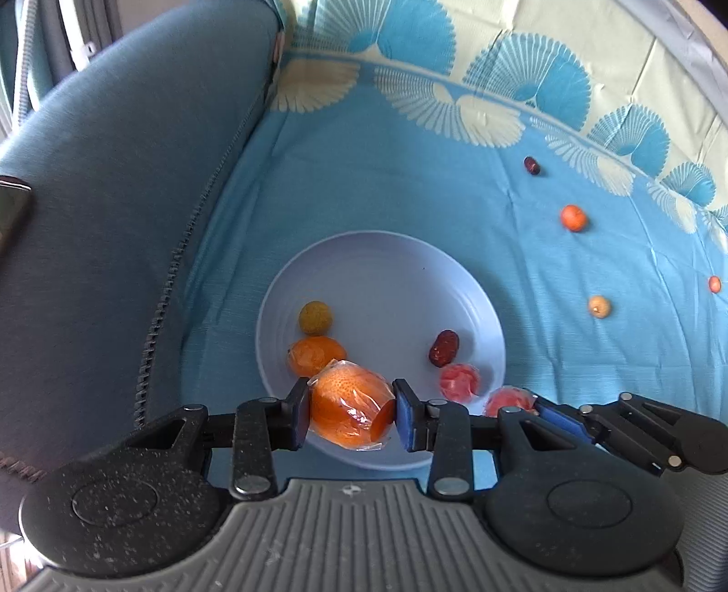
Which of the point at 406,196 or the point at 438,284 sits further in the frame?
the point at 406,196

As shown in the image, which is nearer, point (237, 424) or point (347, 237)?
point (237, 424)

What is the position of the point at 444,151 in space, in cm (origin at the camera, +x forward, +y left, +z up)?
(41.6, -12.2, 20.7)

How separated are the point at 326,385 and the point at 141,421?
0.132m

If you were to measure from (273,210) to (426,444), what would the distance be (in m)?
0.288

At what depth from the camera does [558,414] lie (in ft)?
0.488

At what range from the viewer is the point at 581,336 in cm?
30.9

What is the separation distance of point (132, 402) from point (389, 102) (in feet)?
1.644

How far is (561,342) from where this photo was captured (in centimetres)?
30.2

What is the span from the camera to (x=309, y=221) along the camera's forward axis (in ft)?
1.077

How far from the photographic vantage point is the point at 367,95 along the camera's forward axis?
45.4 centimetres

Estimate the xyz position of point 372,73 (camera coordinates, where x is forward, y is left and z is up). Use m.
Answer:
(0.459, -0.030, 0.375)

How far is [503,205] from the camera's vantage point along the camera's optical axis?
38.5 centimetres

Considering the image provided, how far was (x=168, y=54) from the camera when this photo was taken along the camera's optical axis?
0.215 m

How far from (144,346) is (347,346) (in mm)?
151

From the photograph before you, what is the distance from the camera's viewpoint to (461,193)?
1.253 ft

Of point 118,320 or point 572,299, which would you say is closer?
point 118,320

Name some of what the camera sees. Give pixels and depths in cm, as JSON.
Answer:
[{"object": "wrapped pink fruit", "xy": [460, 380], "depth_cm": 24.2}, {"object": "dark date", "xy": [443, 349], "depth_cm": 26.0}, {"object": "pale round fruit", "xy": [599, 306], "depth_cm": 31.4}, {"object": "yellow fruit", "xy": [315, 318], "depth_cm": 25.6}, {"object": "pale blue plate", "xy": [386, 282], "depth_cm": 29.3}, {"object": "blue sofa armrest", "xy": [113, 182], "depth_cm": 16.4}]
